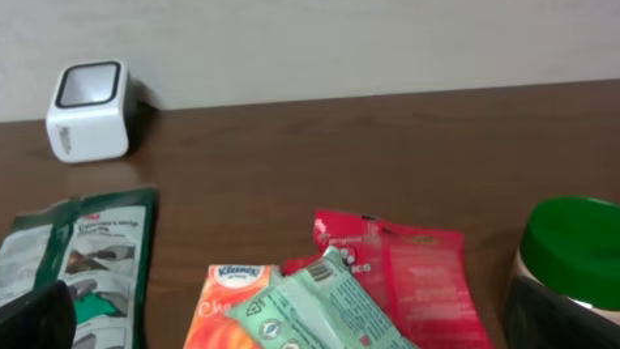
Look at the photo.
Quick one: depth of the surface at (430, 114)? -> 55 cm.
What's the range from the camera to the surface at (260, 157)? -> 48 cm.
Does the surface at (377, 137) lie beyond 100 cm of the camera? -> No.
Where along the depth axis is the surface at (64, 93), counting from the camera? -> 48 cm.
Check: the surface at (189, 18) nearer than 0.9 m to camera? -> Yes.
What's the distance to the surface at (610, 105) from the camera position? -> 55 cm.
